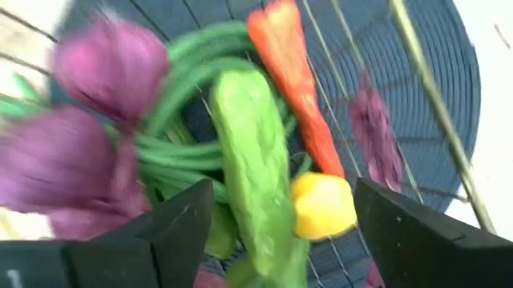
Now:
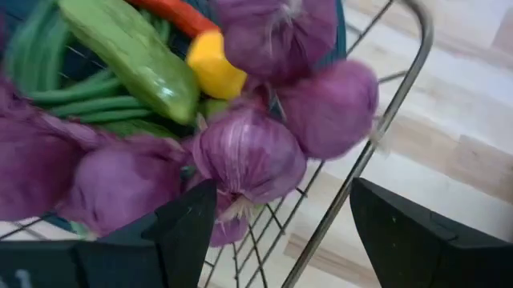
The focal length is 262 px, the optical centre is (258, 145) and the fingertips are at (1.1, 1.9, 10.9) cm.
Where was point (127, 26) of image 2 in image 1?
[266, 145]
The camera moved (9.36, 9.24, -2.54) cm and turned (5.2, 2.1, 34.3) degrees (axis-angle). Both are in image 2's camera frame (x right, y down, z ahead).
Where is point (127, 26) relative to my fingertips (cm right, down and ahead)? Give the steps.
Same point in image 1: (266, 145)
Lens distortion: small
Without the rotation = (266, 145) rotated by (-5.2, -2.1, -34.3) degrees = (262, 166)
Shift in y = 166 - 26 = 140 px
Pixels from centre = 166 - 145 = 21 px
Depth = (focal length · move down - pixels from centre · move ahead) / shift = (262 · 9.24 - 21 · (-2.54)) / 140 = (2420.88 - (-53.34)) / 140 = 2474.22 / 140 = 17.7 cm
Right of the camera = (x - centre x) · depth / focal length = (127 - 258) · 17.7 / 262 = -8.8 cm
Down from the camera = (y - centre y) · depth / focal length = (26 - 145) · 17.7 / 262 = -8.0 cm
From the fingertips = (right, down, depth) - fingertips = (-8.8, -8.0, 17.7) - (1.1, 1.9, 10.9) = (-9.9, -9.9, 6.8) cm
Between the fingers? no
